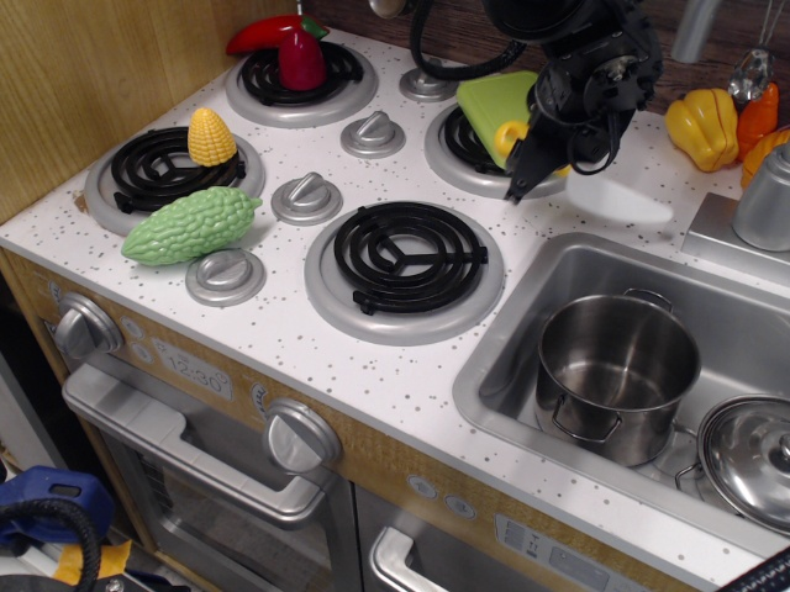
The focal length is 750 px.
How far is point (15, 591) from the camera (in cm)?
25.7
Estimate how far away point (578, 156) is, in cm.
44.6
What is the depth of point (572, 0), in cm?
26.2
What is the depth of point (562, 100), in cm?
39.3
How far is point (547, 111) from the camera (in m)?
0.40
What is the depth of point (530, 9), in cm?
27.0
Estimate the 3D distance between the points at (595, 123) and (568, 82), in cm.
3.7
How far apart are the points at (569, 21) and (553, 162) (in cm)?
18.1
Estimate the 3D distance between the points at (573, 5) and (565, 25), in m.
0.009
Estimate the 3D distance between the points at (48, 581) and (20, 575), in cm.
1.1
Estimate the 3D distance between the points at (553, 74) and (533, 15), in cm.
13.4
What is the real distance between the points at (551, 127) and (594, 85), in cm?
8.7
